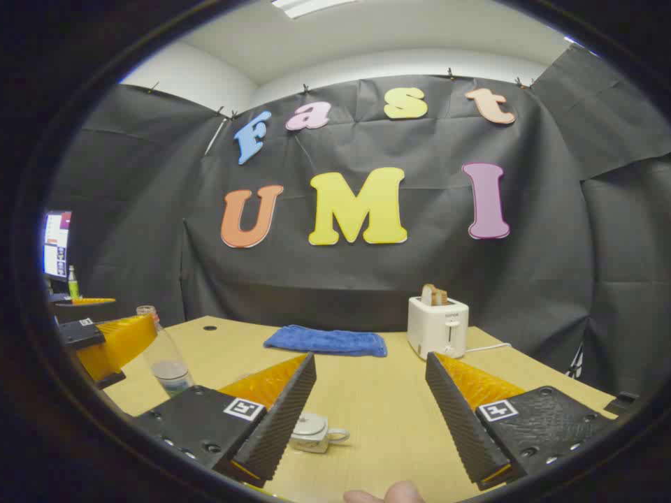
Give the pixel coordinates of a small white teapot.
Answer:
(314, 432)

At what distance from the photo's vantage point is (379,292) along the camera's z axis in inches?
28.58

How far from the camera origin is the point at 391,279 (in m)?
0.717

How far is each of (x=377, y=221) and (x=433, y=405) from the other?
0.641 meters

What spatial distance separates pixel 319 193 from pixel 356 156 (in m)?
0.224

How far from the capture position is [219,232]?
0.936 metres

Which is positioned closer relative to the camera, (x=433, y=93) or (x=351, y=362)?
(x=351, y=362)

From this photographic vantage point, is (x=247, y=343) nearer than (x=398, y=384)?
No

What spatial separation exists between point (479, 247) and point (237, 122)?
151.0 centimetres

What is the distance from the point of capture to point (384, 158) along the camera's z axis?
0.771m

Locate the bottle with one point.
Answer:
(166, 360)

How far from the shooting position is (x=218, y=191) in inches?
38.91

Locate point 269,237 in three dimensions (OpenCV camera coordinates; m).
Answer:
(-0.267, -0.062, 0.864)

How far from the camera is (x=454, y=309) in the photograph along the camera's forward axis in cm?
45.6

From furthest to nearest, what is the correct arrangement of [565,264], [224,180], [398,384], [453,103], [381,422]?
[224,180] > [453,103] > [565,264] > [398,384] > [381,422]

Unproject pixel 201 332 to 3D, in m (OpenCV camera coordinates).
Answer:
(-0.510, 0.321, 0.662)

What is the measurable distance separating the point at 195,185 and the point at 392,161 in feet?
3.424

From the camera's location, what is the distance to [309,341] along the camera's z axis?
61.2cm

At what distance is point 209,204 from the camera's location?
0.981m
